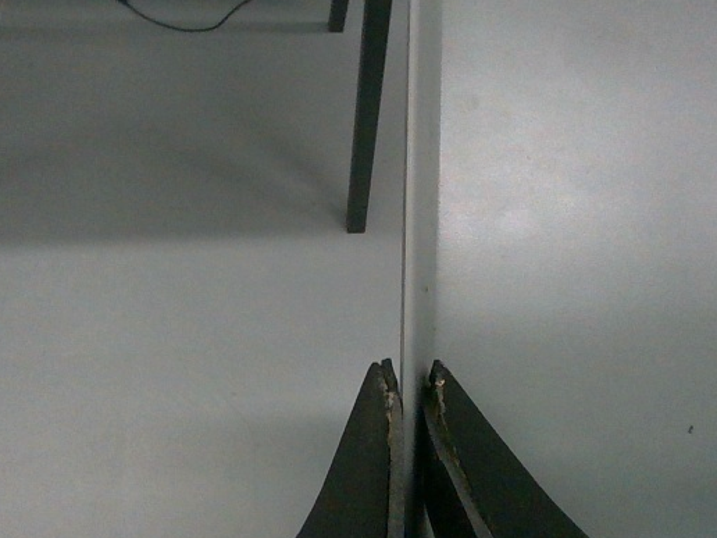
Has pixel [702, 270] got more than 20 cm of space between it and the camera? No.
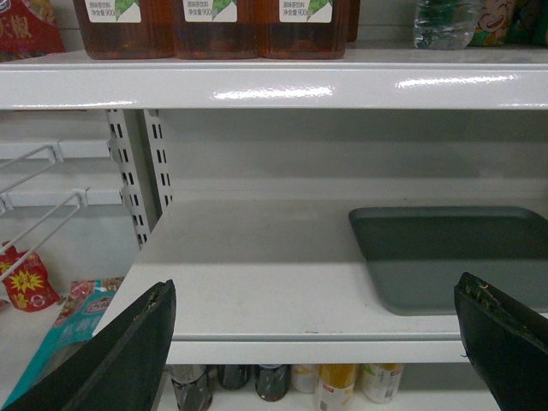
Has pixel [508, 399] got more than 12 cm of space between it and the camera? No.
